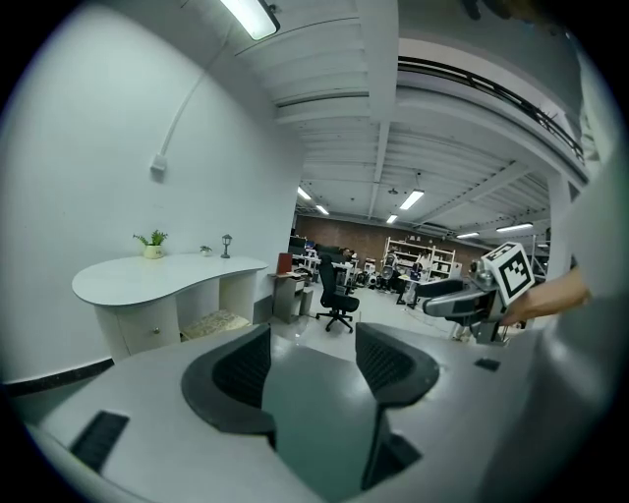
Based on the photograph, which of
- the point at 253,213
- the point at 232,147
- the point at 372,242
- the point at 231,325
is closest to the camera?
the point at 231,325

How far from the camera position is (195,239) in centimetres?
98.6

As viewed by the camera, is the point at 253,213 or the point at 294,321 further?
the point at 294,321

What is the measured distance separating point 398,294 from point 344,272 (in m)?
2.353

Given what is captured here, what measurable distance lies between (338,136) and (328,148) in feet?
1.287

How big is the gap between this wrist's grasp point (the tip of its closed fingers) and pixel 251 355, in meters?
0.059

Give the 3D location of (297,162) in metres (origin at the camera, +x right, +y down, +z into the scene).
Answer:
(-0.283, -1.471, 2.220)

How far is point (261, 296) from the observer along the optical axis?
2.029 m

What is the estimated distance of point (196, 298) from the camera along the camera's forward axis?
1.050m

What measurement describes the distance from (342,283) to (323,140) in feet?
11.226

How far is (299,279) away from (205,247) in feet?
4.611

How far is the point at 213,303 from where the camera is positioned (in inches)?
48.96

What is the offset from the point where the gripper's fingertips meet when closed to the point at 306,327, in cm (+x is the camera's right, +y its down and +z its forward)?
(-13.5, 111.2, 200.9)

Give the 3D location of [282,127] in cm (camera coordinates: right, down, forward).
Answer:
(-43.0, -168.1, 162.9)

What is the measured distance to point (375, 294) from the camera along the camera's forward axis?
441.5 cm

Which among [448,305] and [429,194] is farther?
[429,194]

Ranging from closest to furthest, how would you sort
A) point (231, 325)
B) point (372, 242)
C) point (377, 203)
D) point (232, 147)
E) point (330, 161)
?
point (231, 325) < point (232, 147) < point (330, 161) < point (377, 203) < point (372, 242)

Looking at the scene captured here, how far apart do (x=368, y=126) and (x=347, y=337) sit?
300.9 centimetres

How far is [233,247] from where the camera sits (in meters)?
1.394

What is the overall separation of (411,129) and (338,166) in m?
1.609

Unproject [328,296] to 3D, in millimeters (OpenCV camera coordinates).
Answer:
(226, 710, 2291)

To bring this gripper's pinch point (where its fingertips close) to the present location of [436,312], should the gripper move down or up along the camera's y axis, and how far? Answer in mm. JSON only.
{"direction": "down", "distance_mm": 35}

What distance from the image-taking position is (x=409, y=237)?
4785mm

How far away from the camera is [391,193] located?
270.9cm

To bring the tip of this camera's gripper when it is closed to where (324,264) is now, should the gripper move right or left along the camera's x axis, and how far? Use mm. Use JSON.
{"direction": "right", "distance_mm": 163}

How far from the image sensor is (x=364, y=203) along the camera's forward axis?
467.0 centimetres
